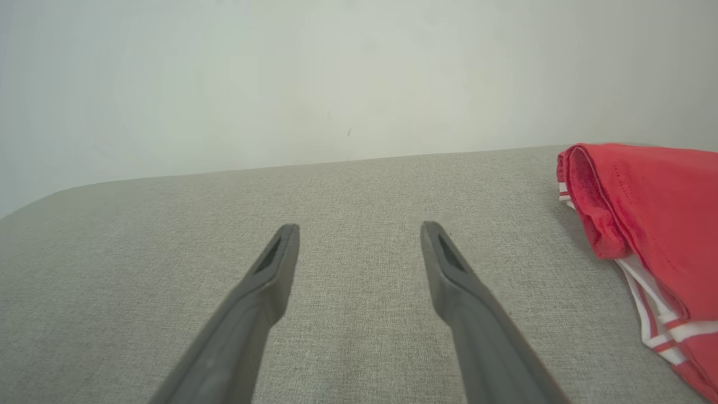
Which is nearest the camera out of point x=160, y=205 and point x=661, y=193?
=> point x=661, y=193
What's the depth of point x=188, y=306 in this frame (inches)? Round it. Just the number.
=> 9
How far is point x=160, y=205 to point x=188, y=306 (inches)? Round it. Just the number.
=> 8
